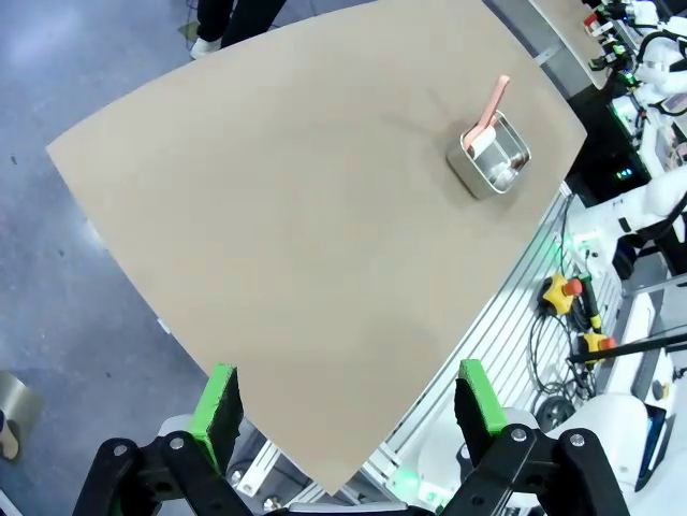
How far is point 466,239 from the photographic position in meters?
0.642

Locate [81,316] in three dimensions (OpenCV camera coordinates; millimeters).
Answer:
(-866, 174, 1084)

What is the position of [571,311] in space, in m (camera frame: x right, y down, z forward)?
(0.627, 0.129, 0.935)

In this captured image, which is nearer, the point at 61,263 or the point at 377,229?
the point at 377,229

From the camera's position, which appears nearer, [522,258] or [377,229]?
[377,229]

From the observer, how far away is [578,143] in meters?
0.940

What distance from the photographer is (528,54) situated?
96.4 cm

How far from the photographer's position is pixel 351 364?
19.71 inches

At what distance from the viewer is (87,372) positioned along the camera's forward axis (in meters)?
1.051

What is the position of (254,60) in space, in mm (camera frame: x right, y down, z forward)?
(-140, -324, 556)

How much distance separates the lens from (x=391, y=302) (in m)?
0.549

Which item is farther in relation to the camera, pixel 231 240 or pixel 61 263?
pixel 61 263

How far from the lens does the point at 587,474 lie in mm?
82

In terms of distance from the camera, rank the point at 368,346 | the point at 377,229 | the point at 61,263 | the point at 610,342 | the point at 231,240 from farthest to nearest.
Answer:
the point at 61,263
the point at 610,342
the point at 377,229
the point at 368,346
the point at 231,240

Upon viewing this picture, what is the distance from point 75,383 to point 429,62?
136.4 centimetres

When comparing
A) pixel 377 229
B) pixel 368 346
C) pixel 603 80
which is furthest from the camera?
pixel 603 80

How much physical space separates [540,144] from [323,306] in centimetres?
69.7

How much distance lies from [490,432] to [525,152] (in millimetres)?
741

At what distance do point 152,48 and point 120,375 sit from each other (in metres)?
1.335

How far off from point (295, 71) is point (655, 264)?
3304 mm

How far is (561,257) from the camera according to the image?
98.6 cm

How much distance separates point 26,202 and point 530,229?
5.123ft

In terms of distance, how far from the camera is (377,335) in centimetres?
52.7
